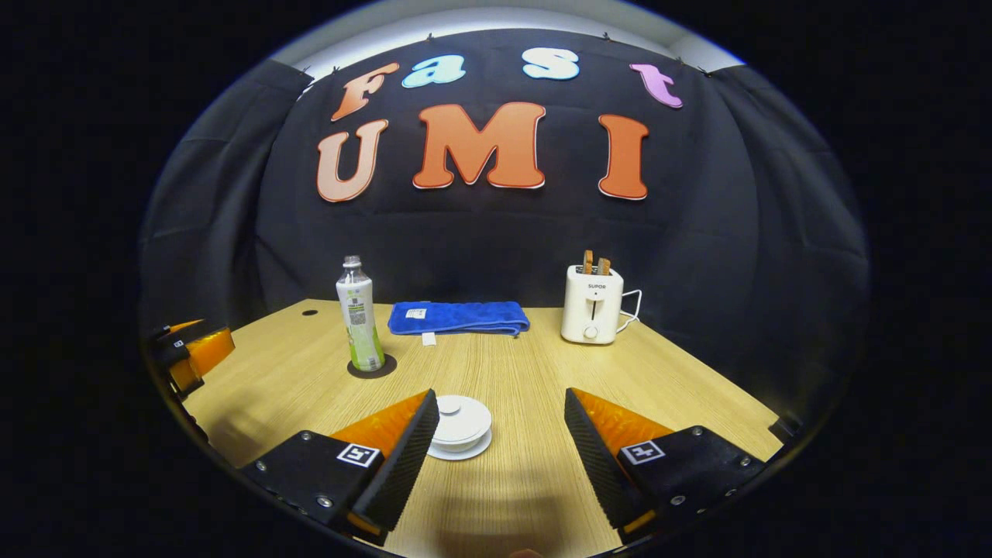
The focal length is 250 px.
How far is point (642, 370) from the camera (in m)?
0.367
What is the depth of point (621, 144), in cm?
57.5
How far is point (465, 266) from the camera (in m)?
0.703
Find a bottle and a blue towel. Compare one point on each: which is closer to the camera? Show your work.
Bottle: pixel (353, 284), depth ≈ 29.7 cm
Blue towel: pixel (418, 318), depth ≈ 58.0 cm
Compare the depths: 29.7 < 58.0
Answer: bottle
